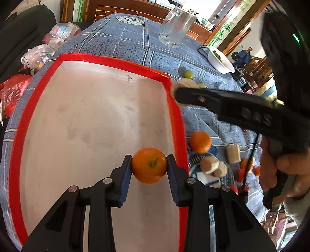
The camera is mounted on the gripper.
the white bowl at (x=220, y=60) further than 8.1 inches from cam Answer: Yes.
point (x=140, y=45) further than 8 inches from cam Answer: Yes.
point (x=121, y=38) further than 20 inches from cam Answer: No.
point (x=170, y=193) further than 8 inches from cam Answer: No.
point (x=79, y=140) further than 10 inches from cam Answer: No.
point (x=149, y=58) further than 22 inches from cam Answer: No.
